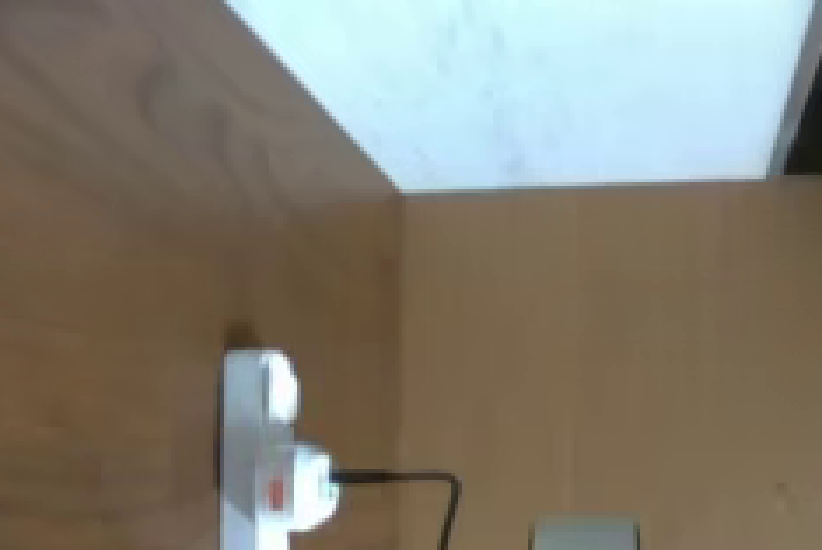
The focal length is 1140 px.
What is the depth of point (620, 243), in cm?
111.7
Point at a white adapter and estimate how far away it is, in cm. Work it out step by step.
Position in the image: (281, 492)
Opposite edges: (220, 525), (311, 526)
Span in pixels = sqrt((311 - 220)^2 + (526 - 525)^2) = 91 px
Physical span ≈ 5.7 cm
Depth = focal length * physical span / span in pixels = 1140 * 5.7 / 91 = 71.4 cm
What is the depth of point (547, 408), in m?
1.113
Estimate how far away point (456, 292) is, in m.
1.132
